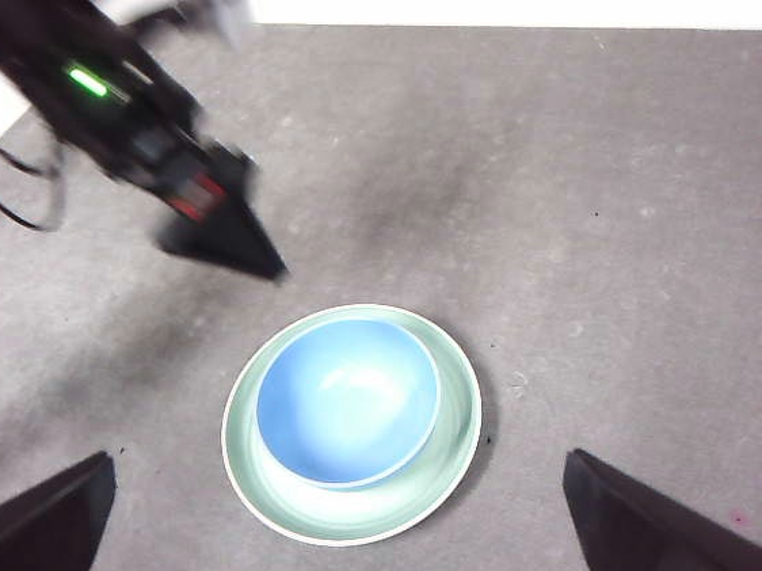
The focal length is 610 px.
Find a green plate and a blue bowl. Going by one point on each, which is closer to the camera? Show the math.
Green plate: at (311, 514), depth: about 44.4 cm
Blue bowl: at (347, 406), depth: about 48.9 cm
Depths: 44.4 < 48.9
Answer: green plate
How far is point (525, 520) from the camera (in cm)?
41.1
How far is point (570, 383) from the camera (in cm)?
46.1
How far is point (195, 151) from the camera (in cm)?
32.9
